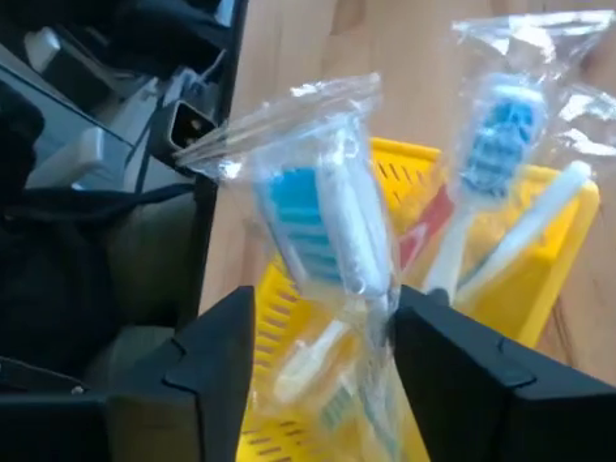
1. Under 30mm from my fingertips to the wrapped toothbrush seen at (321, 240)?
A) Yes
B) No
A
